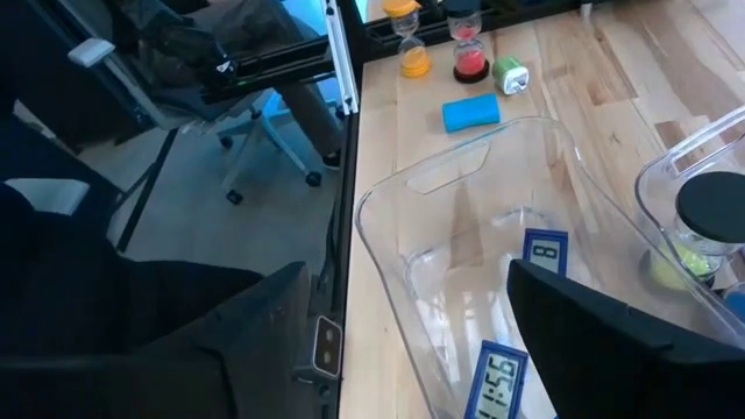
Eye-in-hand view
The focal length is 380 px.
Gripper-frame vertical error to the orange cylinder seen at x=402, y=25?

For the arm to point straight at the orange cylinder seen at x=402, y=25, its up/down shift in the gripper frame is 4 in up.

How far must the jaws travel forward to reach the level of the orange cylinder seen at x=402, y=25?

For the fingertips to be even with the orange cylinder seen at x=402, y=25, the arm must advance 17 in.

